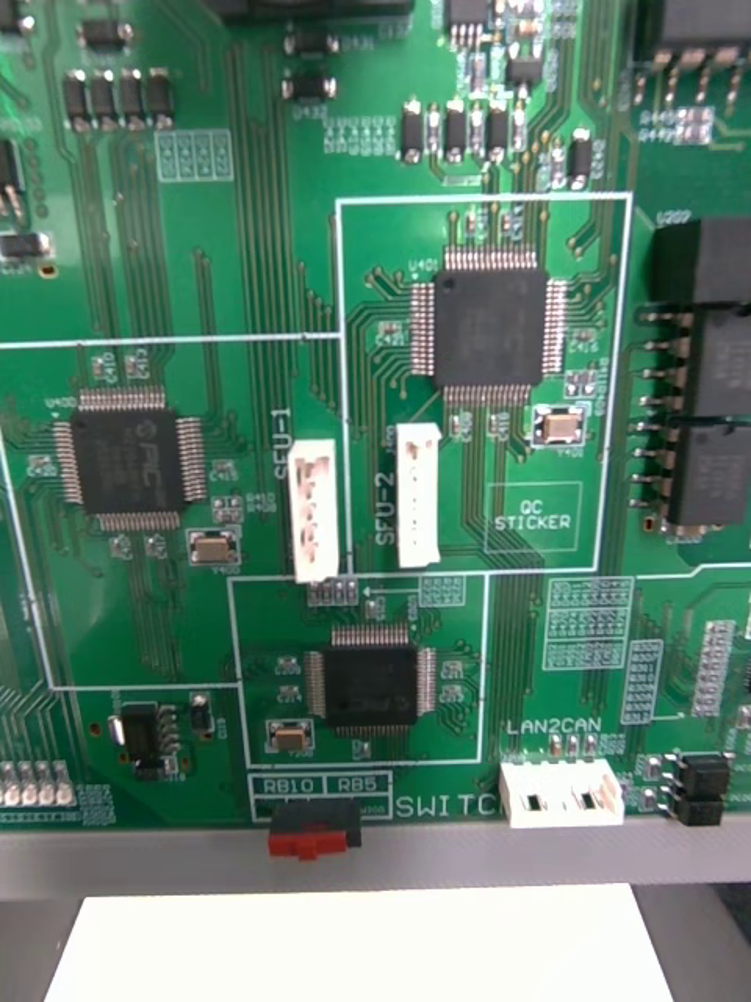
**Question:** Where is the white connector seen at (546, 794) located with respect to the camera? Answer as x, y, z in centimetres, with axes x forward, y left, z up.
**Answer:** (6.8, -2.0, -3.2)

